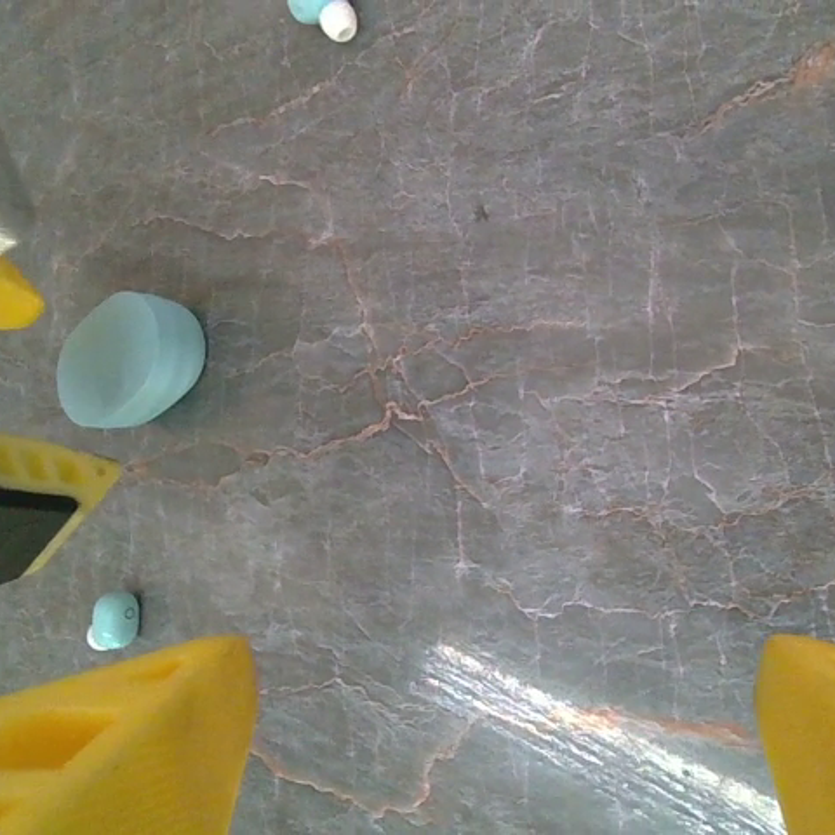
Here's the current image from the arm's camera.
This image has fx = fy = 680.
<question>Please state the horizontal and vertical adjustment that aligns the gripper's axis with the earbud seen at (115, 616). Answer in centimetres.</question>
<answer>Move the gripper 14.7 cm to the left and 10.9 cm down.</answer>
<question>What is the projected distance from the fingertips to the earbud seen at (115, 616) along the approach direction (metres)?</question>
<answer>Estimated 0.127 m.</answer>
